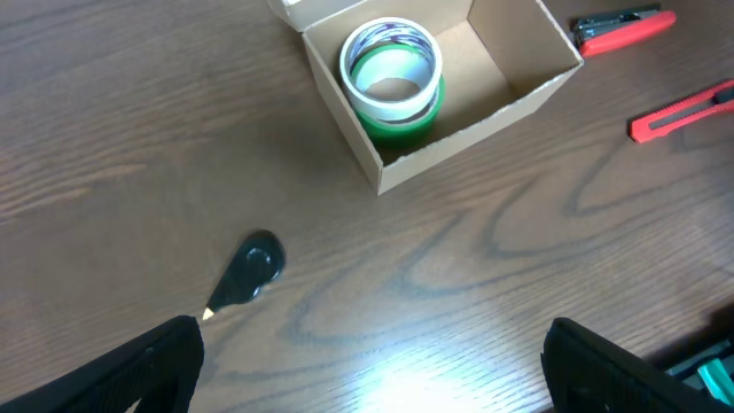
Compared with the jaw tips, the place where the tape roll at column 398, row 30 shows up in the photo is higher.
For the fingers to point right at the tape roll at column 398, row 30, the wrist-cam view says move up.
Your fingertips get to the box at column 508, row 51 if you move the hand 14.1 centimeters right, 4.9 centimeters up and 33.6 centimeters forward.
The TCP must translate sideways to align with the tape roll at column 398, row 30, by 2.6 centimeters right.
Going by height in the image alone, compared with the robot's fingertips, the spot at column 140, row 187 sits higher.
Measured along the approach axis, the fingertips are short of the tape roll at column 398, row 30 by 29.6 centimeters.
